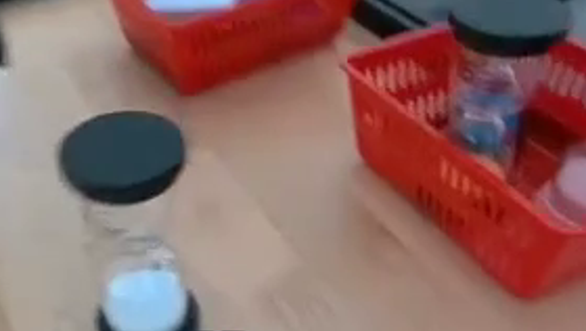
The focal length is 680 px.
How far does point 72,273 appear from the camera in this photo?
0.32 m

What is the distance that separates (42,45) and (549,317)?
1.245 ft

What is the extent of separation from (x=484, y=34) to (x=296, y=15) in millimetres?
176

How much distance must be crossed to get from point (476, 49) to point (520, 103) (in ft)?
0.15

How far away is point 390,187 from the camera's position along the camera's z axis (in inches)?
14.77

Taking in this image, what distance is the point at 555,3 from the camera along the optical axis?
314mm

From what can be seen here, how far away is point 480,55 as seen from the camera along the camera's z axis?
30.8 centimetres

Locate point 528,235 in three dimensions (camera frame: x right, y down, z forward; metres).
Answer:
(0.090, 0.029, 0.290)

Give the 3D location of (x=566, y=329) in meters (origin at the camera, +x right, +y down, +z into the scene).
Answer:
(0.112, 0.070, 0.305)

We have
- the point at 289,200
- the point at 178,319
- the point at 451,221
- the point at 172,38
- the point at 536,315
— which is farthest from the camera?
the point at 172,38

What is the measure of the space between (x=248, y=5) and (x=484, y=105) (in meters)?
0.16

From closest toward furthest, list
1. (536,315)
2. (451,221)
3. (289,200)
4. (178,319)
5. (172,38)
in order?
(178,319)
(536,315)
(451,221)
(289,200)
(172,38)

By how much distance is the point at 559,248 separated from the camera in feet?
0.93

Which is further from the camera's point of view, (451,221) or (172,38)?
(172,38)

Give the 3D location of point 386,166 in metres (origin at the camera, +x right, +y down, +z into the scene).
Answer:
(0.045, 0.002, 0.369)

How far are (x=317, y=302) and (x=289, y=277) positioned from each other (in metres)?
0.02

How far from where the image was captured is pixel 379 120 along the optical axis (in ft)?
1.16

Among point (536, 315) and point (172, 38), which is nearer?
point (536, 315)

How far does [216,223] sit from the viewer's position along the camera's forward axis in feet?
1.14

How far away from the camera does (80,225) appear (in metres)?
0.34

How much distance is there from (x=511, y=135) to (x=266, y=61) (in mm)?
171

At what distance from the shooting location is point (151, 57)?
0.45m

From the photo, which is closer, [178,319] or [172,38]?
[178,319]
